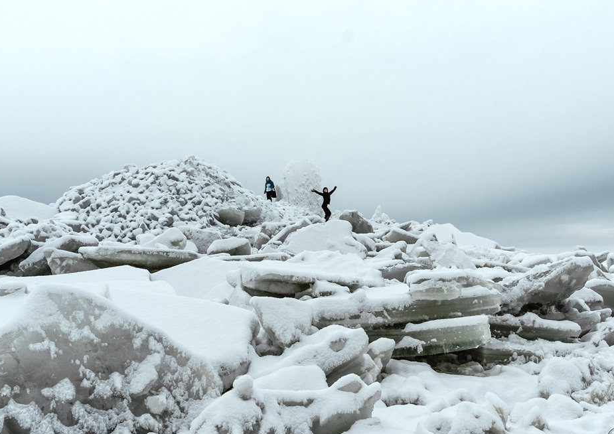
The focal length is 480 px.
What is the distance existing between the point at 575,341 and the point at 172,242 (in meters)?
4.43

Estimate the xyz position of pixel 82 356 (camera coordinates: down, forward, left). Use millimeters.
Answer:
(595, 2051, 960)

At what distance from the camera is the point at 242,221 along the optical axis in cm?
1126

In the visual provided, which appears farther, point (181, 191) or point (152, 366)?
point (181, 191)

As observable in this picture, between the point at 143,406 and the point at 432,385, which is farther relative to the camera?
the point at 432,385

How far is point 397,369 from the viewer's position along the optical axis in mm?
3288

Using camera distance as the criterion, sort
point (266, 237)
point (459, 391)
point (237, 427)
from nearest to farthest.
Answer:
point (237, 427), point (459, 391), point (266, 237)

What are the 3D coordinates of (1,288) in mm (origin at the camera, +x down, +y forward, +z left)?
(444, 2961, 1900)

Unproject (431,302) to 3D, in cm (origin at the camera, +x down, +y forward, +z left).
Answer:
(62, 352, -89)

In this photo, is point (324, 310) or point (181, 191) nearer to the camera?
point (324, 310)

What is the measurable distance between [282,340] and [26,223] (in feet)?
26.4

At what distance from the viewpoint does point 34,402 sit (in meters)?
1.94

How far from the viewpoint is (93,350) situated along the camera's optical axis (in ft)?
6.78

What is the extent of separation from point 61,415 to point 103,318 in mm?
412

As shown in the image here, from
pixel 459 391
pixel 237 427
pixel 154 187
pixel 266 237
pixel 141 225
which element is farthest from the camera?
pixel 154 187

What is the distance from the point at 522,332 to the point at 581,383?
113cm

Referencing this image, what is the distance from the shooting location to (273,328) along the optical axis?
9.23ft

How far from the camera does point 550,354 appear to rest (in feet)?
12.1

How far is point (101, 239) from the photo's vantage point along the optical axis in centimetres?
934

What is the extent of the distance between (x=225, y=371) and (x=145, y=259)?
9.25 ft

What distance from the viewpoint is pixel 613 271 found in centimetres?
690

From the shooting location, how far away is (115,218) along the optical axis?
10.2m

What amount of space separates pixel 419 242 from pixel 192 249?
298cm
